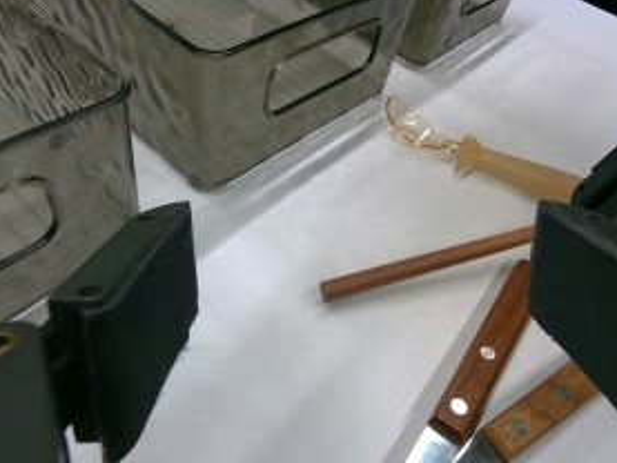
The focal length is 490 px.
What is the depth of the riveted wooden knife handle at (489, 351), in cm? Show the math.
Physical size ≈ 1.4 cm
Edge pixels: (473, 342), (506, 360)
Apparent size = sqrt((506 - 473)^2 + (360 - 342)^2) = 38 px
Distance from the camera = focal length * physical size / apparent size = 490 * 1.4 / 38 = 18.1 cm
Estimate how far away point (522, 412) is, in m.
0.172
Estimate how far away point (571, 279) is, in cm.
8.6
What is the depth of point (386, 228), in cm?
23.7
